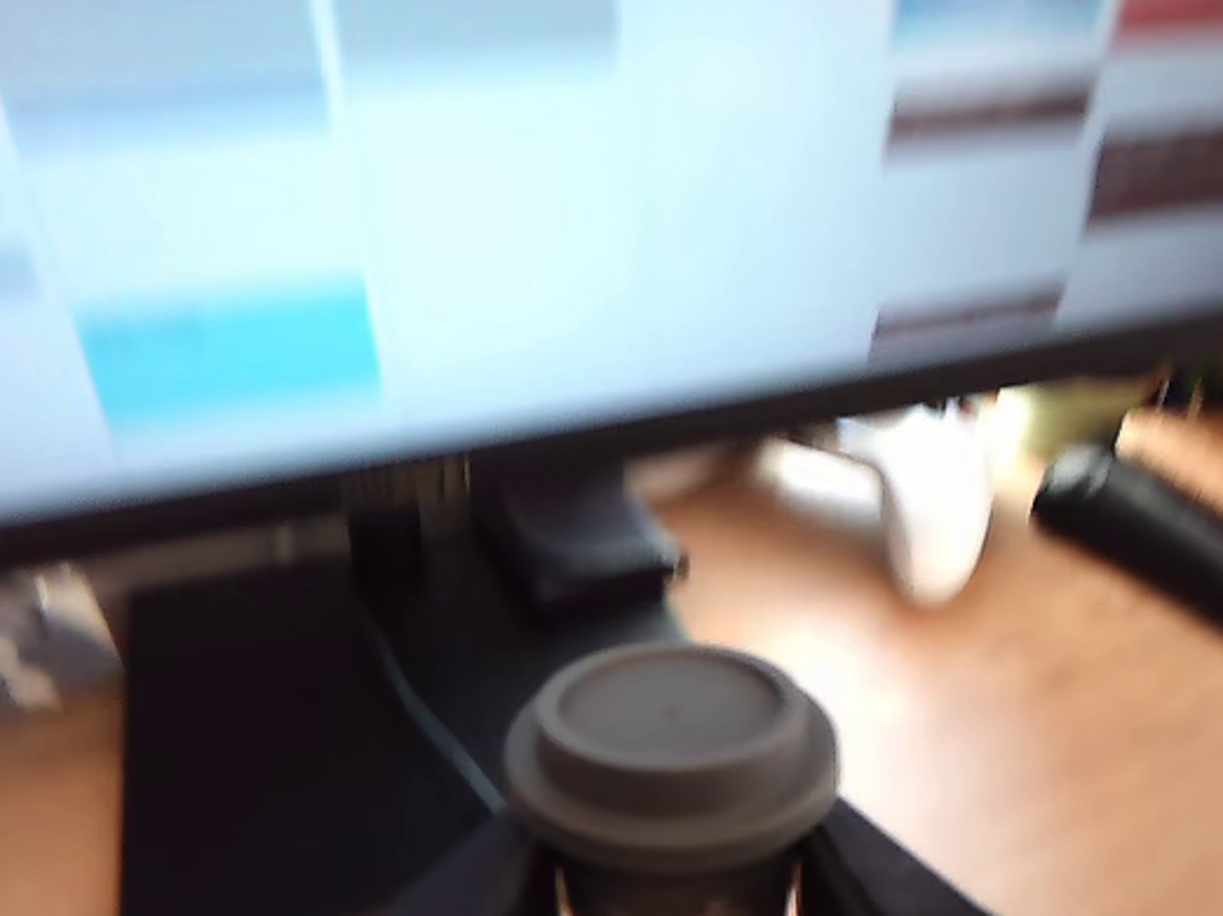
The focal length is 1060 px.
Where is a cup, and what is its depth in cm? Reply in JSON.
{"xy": [665, 846], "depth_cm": 10.2}
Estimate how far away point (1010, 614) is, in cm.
38.6
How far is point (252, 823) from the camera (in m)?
0.29
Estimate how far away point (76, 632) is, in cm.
34.1
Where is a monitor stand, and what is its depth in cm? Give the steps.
Pixel: (289, 797)
Edge pixels: (126, 788), (670, 616)
Span in the image = sqrt((670 - 126)**2 + (788 - 616)**2) = 571 px
Actual span ~ 17.6 cm
Depth = focal length * actual span / span in the image = 1060 * 17.6 / 571 = 32.7 cm
